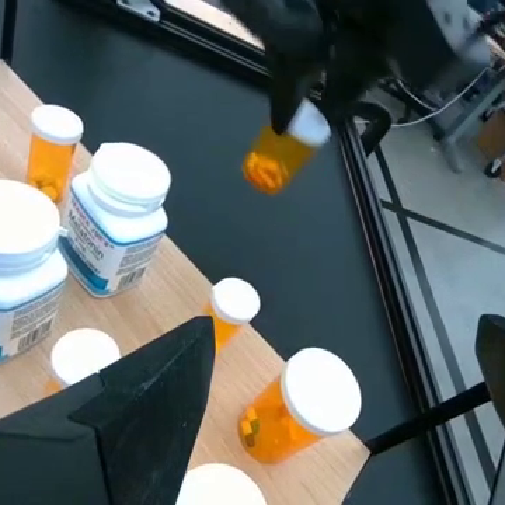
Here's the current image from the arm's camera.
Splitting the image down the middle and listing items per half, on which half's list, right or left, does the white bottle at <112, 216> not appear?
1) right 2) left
1)
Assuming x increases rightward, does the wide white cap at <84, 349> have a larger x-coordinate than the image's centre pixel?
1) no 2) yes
1)
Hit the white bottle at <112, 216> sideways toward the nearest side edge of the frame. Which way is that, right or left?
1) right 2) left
2)
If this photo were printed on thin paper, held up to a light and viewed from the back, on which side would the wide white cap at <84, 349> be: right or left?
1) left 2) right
2)
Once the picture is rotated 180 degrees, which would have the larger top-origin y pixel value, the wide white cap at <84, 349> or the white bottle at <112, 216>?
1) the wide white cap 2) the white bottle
2)
